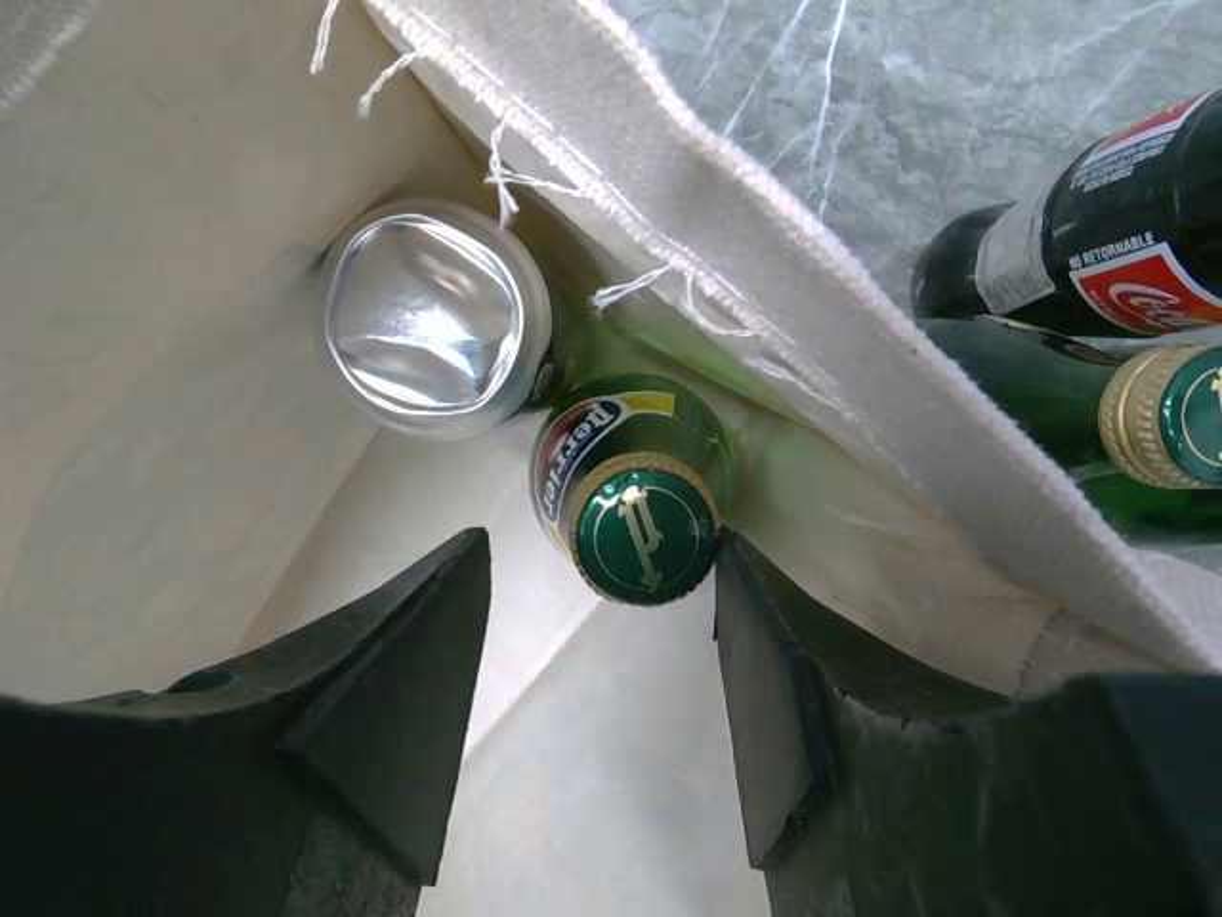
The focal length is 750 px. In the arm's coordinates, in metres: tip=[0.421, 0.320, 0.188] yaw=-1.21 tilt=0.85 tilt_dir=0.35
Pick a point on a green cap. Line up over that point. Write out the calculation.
Green cap: at (646, 526)
Spot straight below the gripper: (598, 547)
Error right in the picture ≈ 0.009 m
Error up in the picture ≈ 0.006 m
Picture right, in the arm's axes = (cos(yaw), sin(yaw)) = (cos(-1.21), sin(-1.21)) = (0.353, -0.936)
Picture up, in the arm's axes = (-sin(yaw), cos(yaw)) = (0.936, 0.353)
Move = error right * picture right + error up * picture up = 0.009 * (0.353, -0.936) + 0.006 * (0.936, 0.353) = (0.009, -0.006) m
Goal = tip + move = (0.421, 0.320) + (0.009, -0.006) = (0.430, 0.314) m
Distance to move = sqrt(0.009^2 + (-0.006)^2) = 0.011 m
Lined up already (within 0.02 m)? 0.011 < 0.02, so yes
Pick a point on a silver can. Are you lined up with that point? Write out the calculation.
Silver can: at (436, 316)
Spot straight below the gripper: (598, 547)
Error right in the picture ≈ -0.037 m
Error up in the picture ≈ 0.049 m
Picture right, in the arm's axes = (cos(yaw), sin(yaw)) = (cos(-1.21), sin(-1.21)) = (0.353, -0.936)
Picture up, in the arm's axes = (-sin(yaw), cos(yaw)) = (0.936, 0.353)
Move = error right * picture right + error up * picture up = -0.037 * (0.353, -0.936) + 0.049 * (0.936, 0.353) = (0.033, 0.052) m
Goal = tip + move = (0.421, 0.320) + (0.033, 0.052) = (0.454, 0.372) m
Distance to move = sqrt(0.033^2 + 0.052^2) = 0.062 m
Lined up (within 0.02 m)? 0.062 >= 0.02, so no
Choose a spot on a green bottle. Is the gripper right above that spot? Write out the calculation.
Green bottle: at (1165, 411)
Spot straight below the gripper: (598, 547)
Error right in the picture ≈ 0.104 m
Error up in the picture ≈ 0.026 m
Picture right, in the arm's axes = (cos(yaw), sin(yaw)) = (cos(-1.21), sin(-1.21)) = (0.353, -0.936)
Picture up, in the arm's axes = (-sin(yaw), cos(yaw)) = (0.936, 0.353)
Move = error right * picture right + error up * picture up = 0.104 * (0.353, -0.936) + 0.026 * (0.936, 0.353) = (0.061, -0.088) m
Goal = tip + move = (0.421, 0.320) + (0.061, -0.088) = (0.482, 0.232) m
Distance to move = sqrt(0.061^2 + (-0.088)^2) = 0.107 m
Lined up (within 0.02 m)? 0.107 >= 0.02, so no
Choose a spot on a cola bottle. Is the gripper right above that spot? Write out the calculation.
Cola bottle: at (1089, 239)
Spot straight below the gripper: (598, 547)
Error right in the picture ≈ 0.129 m
Error up in the picture ≈ 0.074 m
Picture right, in the arm's axes = (cos(yaw), sin(yaw)) = (cos(-1.21), sin(-1.21)) = (0.353, -0.936)
Picture up, in the arm's axes = (-sin(yaw), cos(yaw)) = (0.936, 0.353)
Move = error right * picture right + error up * picture up = 0.129 * (0.353, -0.936) + 0.074 * (0.936, 0.353) = (0.115, -0.095) m
Goal = tip + move = (0.421, 0.320) + (0.115, -0.095) = (0.536, 0.225) m
Distance to move = sqrt(0.115^2 + (-0.095)^2) = 0.149 m
Lined up (within 0.02 m)? 0.149 >= 0.02, so no
